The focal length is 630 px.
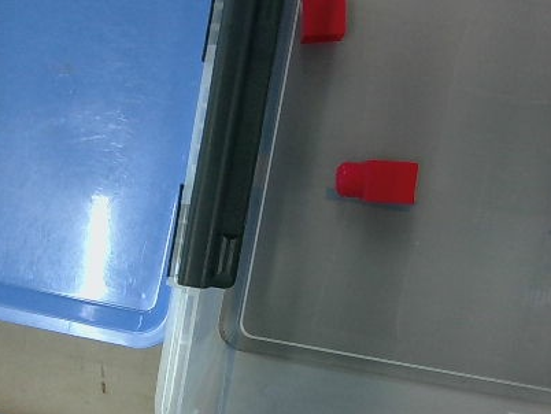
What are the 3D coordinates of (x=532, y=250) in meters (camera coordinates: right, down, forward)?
(0.205, 0.035, 0.528)

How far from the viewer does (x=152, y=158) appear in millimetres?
516

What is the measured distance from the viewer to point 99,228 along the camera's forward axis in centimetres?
51.8

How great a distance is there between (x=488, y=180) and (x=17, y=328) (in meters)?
0.408

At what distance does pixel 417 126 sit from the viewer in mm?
519

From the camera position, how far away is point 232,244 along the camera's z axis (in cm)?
35.8

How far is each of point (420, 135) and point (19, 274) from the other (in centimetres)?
34.9

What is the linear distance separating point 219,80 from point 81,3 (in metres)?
0.227

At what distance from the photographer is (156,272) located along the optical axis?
522 millimetres

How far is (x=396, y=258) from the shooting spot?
1.722ft

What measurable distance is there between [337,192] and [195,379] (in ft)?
0.638

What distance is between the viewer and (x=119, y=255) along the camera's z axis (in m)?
0.520

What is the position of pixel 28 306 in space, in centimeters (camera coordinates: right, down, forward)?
(-20.4, 8.2, 50.5)

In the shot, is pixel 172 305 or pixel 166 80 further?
pixel 166 80

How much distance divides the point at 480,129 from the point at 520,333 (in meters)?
0.169

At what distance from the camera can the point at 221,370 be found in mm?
490

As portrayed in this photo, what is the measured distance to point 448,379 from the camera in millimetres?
532

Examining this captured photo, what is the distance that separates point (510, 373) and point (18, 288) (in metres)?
0.415

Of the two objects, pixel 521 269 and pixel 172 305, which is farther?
pixel 521 269

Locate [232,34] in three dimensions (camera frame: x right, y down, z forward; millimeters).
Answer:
(-23, -92, 345)
